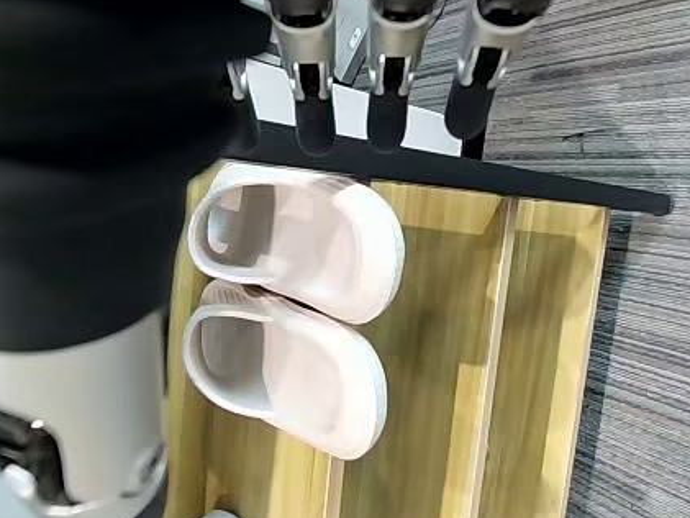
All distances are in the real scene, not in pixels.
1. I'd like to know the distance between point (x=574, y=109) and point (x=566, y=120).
About 0.017 meters.
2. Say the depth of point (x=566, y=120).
About 0.710 meters.
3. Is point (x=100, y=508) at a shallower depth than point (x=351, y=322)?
Yep.
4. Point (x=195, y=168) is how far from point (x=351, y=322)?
About 0.275 meters.
